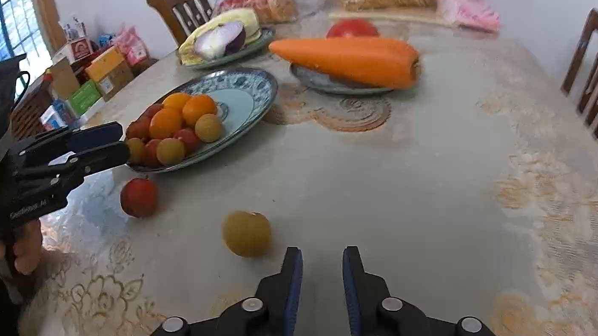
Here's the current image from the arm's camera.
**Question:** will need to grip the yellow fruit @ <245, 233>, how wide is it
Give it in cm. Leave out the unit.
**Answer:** 2.8

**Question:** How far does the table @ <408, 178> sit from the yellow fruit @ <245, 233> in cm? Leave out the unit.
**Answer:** 11.0

